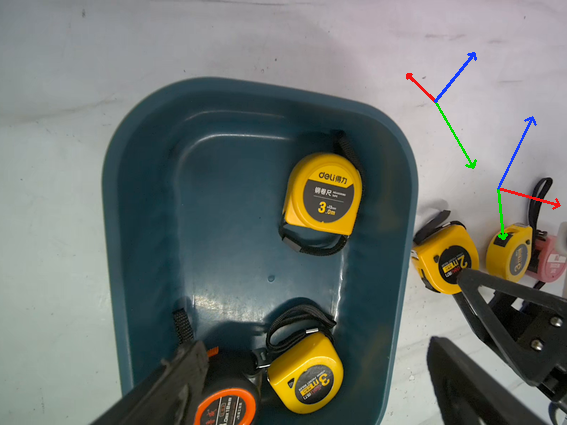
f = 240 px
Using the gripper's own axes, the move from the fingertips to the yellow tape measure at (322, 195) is 1.1 centimetres to the right, 2.2 centimetres up and 9.5 centimetres forward.
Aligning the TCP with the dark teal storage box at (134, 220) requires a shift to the left.
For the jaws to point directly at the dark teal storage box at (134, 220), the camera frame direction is up.
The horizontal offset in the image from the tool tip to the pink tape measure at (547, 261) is 30.3 centimetres to the right.
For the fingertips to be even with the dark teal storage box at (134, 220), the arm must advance 4.0 centimetres.
